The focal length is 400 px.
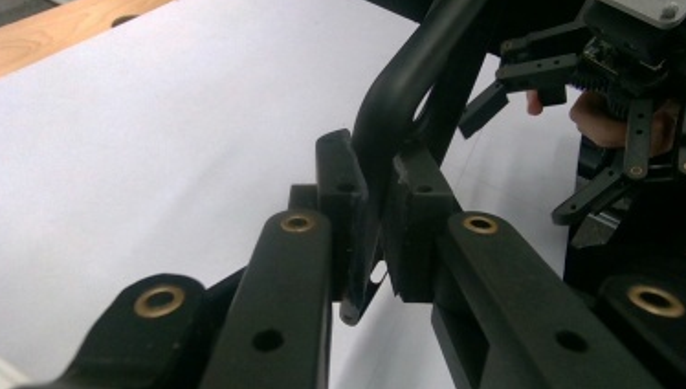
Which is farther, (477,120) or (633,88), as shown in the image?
(477,120)

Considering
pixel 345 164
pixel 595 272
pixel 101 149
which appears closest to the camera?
pixel 345 164

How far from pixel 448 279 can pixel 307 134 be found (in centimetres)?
30.7

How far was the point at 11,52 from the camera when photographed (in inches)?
15.73

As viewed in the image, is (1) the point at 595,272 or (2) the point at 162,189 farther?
(1) the point at 595,272

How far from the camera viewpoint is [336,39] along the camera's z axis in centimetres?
49.4

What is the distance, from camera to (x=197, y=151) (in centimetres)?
33.7

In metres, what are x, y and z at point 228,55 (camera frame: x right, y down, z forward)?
(-0.124, -0.150, 0.430)

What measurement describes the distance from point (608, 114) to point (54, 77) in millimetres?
450

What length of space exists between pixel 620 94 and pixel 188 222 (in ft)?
0.978

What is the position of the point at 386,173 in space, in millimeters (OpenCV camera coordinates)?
(11, -5, 103)

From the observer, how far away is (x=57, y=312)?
23.4 cm

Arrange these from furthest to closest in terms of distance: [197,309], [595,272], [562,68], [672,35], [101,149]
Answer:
[595,272] > [101,149] > [562,68] > [672,35] > [197,309]

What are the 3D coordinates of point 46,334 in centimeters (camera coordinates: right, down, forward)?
(-17.1, 8.1, 22.5)

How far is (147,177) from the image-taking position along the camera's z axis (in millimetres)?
310

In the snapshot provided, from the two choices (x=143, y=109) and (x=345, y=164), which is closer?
(x=345, y=164)

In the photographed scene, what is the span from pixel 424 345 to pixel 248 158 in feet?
0.672

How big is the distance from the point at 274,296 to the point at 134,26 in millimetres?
470

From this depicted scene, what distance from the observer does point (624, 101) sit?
240 millimetres

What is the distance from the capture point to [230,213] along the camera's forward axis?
0.998 feet

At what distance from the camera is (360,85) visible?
1.454ft

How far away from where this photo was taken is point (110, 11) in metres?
0.476
